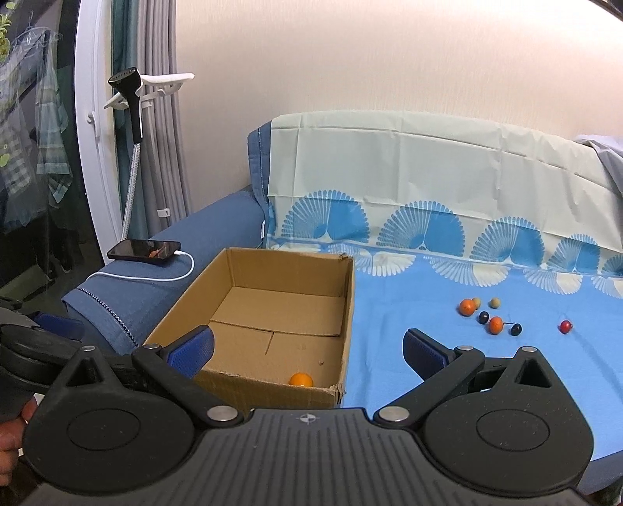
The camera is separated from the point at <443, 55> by 28 in.
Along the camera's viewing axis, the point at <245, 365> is 19 in out.
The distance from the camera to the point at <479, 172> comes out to 29 in.
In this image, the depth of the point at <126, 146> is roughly 35 in.
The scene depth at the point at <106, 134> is 35 in.
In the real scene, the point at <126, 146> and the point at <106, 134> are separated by 6 in, point to point.
